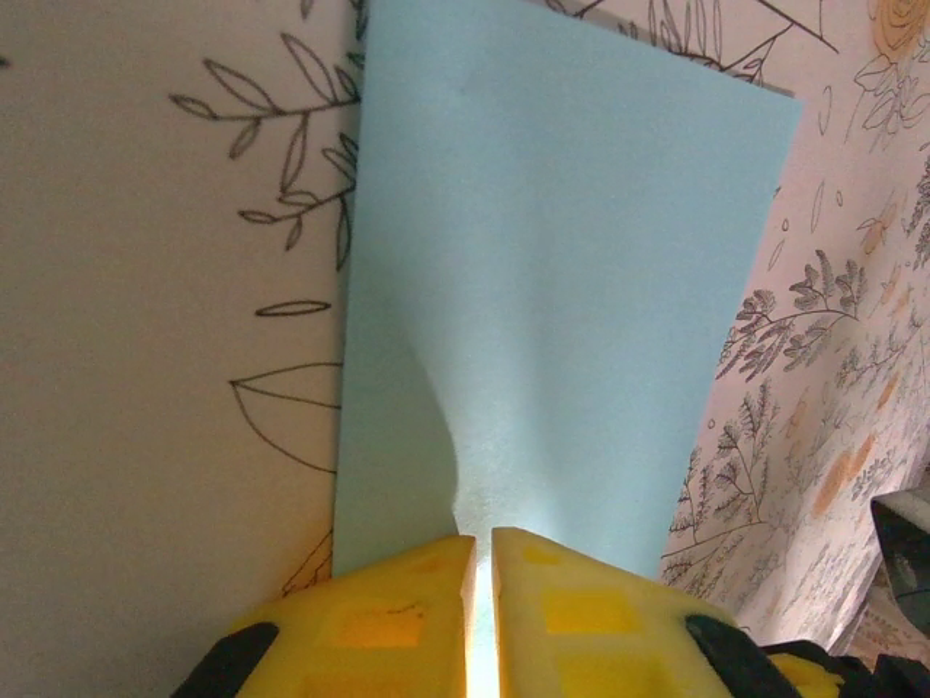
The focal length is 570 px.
What would it take, sideways and vertically, for the arm to point at the light blue paper seen at (x=567, y=181)? [millimeters] Reply in plain English.
The in-plane displacement between the gripper axis and the light blue paper seen at (x=567, y=181) amounts to 11 mm right and 59 mm up.

What advance is still needed to bring the fingertips level with the light blue paper seen at (x=567, y=181)? [millimeters] Reply in plain English.
Ignoring sideways offset, the light blue paper seen at (x=567, y=181) is ahead of the fingertips along the tool axis by 10 mm.

